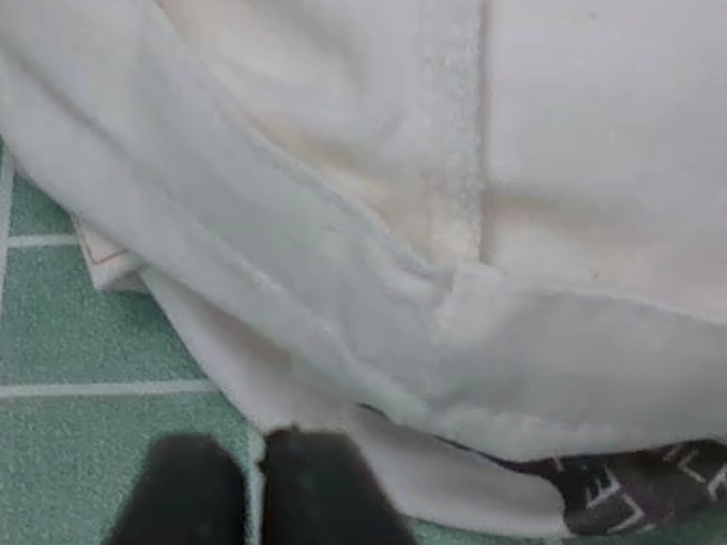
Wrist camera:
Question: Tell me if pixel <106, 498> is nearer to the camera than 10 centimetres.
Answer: no

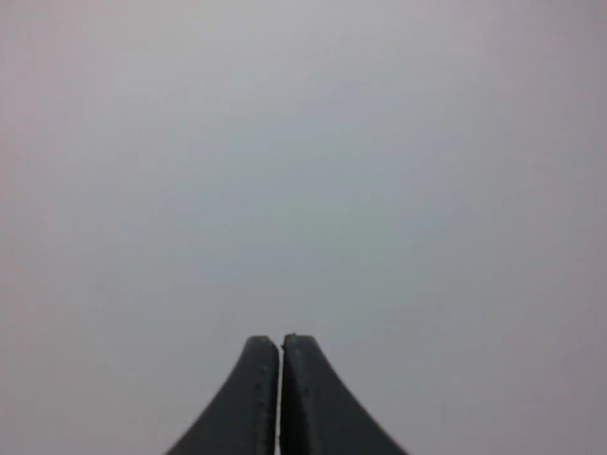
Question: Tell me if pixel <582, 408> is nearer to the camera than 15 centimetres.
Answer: no

